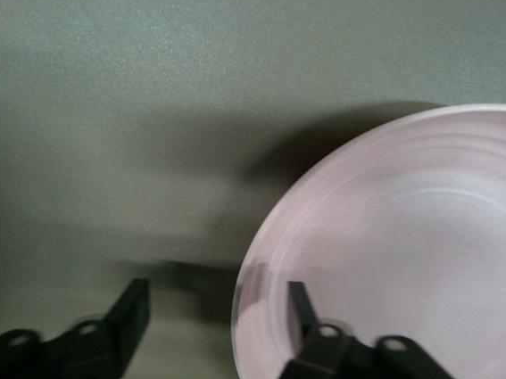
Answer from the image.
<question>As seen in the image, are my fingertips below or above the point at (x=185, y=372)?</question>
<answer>above</answer>
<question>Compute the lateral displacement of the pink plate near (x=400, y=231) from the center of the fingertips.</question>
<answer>right 3.4 in</answer>
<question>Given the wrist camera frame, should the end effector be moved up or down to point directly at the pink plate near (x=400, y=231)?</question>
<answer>up</answer>
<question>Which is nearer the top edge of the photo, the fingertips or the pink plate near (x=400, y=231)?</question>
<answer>the pink plate near (x=400, y=231)</answer>
